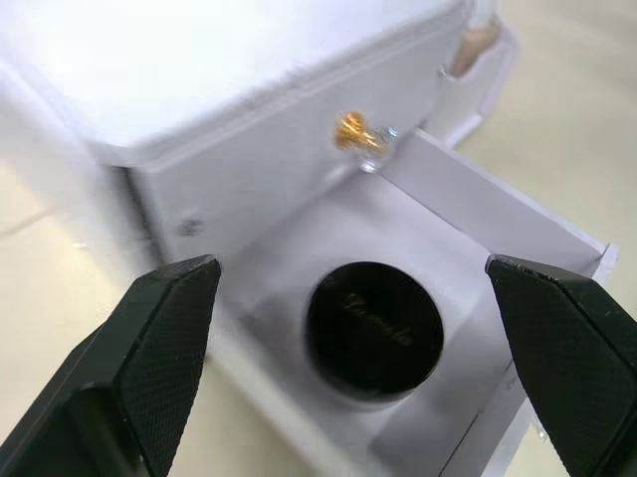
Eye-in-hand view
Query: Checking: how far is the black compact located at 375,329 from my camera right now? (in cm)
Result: Maybe 14.2 cm.
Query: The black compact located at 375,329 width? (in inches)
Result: The black compact located at 375,329: about 2.0 in.
